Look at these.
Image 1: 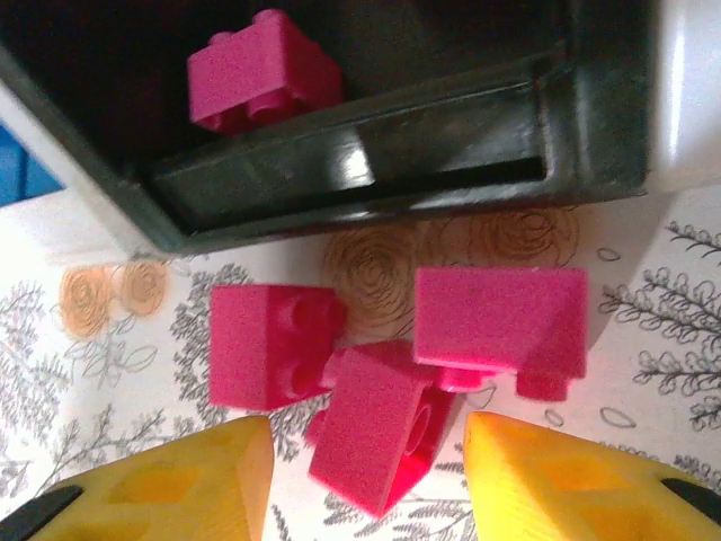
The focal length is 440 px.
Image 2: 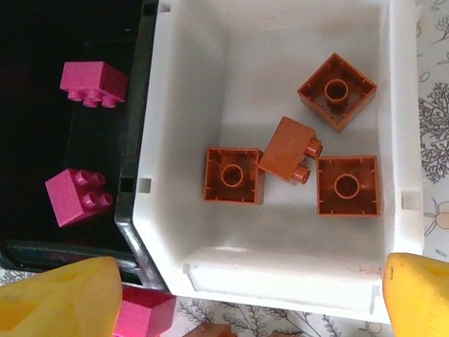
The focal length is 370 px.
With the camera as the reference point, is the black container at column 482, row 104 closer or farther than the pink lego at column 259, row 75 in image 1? closer
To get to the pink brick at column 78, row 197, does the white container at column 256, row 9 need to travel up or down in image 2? down
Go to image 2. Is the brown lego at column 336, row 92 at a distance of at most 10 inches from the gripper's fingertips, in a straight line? yes
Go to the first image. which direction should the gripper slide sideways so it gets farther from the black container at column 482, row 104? left
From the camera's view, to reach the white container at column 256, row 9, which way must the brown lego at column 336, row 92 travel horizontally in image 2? left
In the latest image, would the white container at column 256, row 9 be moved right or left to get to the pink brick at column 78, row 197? left
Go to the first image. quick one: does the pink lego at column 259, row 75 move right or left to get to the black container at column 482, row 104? right
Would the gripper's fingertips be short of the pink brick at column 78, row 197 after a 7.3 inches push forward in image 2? no
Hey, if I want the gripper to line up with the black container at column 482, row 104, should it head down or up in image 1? up
